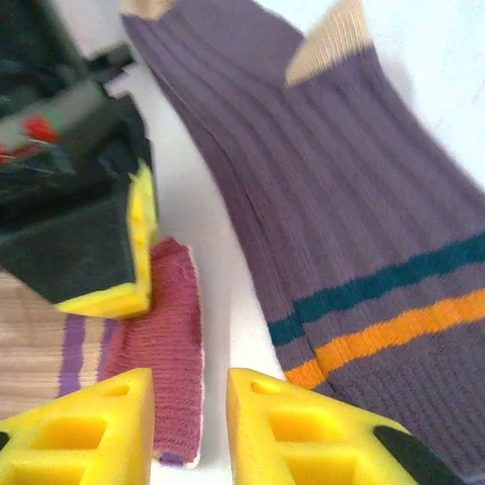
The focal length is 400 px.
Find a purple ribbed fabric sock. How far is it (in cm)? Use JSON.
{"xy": [372, 245], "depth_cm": 15.3}
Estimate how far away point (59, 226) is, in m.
0.126
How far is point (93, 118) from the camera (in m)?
0.109
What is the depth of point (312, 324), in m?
0.150
